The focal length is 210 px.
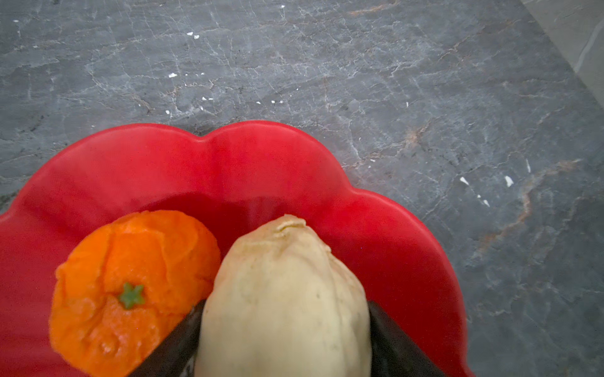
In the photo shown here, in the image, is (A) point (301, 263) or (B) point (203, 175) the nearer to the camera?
(A) point (301, 263)

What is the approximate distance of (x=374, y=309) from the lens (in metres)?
0.080

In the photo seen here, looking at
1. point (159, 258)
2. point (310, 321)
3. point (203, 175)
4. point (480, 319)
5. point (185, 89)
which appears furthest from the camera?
point (185, 89)

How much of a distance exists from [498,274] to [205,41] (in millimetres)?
323

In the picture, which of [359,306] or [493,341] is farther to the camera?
[493,341]

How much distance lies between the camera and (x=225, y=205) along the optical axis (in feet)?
0.476

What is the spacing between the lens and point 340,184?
12.2 cm

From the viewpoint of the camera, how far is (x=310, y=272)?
0.073 meters

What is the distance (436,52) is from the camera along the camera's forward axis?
0.253 meters

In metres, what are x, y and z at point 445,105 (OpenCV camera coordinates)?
(0.165, -0.082, 0.223)

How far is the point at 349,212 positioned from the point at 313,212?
2.5 centimetres

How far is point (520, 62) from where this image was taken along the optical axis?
267 mm

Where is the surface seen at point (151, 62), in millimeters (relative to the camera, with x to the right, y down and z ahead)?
(-128, -110, 196)

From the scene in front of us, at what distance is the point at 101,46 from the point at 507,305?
397 millimetres

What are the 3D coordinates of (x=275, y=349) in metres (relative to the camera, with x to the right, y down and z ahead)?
(-0.004, 0.045, 0.063)

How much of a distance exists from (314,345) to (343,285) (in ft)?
0.072

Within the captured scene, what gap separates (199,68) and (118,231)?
163 mm

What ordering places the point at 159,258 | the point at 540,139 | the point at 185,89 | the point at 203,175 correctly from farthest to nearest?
the point at 540,139 → the point at 185,89 → the point at 203,175 → the point at 159,258

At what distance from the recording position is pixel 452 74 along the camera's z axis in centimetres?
24.2

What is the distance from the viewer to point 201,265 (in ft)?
0.343

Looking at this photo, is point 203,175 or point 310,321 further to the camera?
point 203,175

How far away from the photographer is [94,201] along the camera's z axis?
11.4 centimetres

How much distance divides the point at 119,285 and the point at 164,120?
132mm
